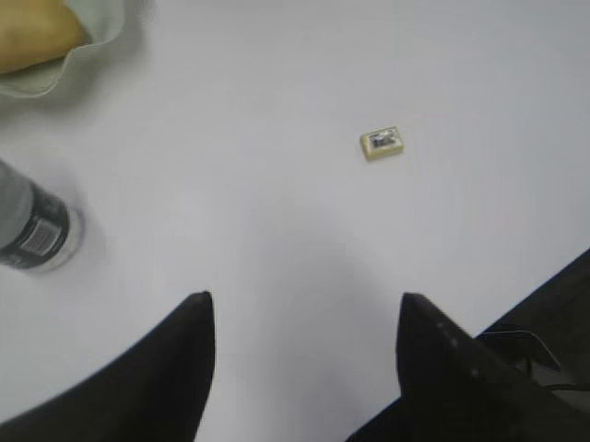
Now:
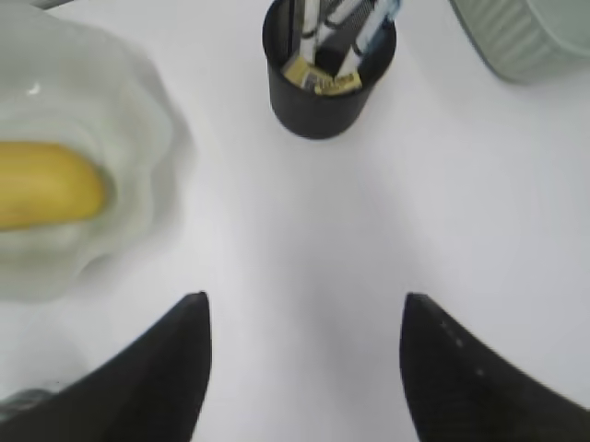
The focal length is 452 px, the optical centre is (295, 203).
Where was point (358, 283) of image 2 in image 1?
[313, 60]
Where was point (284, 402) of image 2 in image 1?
[270, 159]
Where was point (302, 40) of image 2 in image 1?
out of view
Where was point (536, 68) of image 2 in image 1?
out of view
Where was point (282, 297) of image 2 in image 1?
[252, 82]
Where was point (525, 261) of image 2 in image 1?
[447, 20]
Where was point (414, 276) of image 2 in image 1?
[359, 47]
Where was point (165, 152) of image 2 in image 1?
out of view
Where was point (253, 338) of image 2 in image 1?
[233, 116]
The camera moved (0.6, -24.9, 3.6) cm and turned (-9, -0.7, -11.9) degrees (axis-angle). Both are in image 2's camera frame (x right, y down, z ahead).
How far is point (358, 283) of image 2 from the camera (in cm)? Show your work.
Match in image 1: (313, 60)
Lens distortion: small
With the camera's turn undone = (313, 60) rotated by (9, 0.7, 11.9) degrees = (359, -15)
Shift in y = -15 - 283 = -298 px
Pixels from centre = -15 - 203 = -218 px
Depth = (focal length · move down - pixels from centre · move ahead) / shift = (452 · (-24.9) - (-218) · 3.6) / (-298) = (-11254.8 - (-784.8)) / (-298) = -10470 / (-298) = 35.1 cm
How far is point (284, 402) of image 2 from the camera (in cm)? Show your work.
Match in image 1: (270, 159)
Lens distortion: small
With the camera's turn undone = (270, 159) rotated by (9, 0.7, 11.9) degrees = (292, 82)
Shift in y = 82 - 402 = -320 px
Pixels from centre = 82 - 203 = -121 px
Depth = (focal length · move down - pixels from centre · move ahead) / shift = (452 · (-24.9) - (-121) · 3.6) / (-320) = (-11254.8 - (-435.6)) / (-320) = -10819.2 / (-320) = 33.8 cm
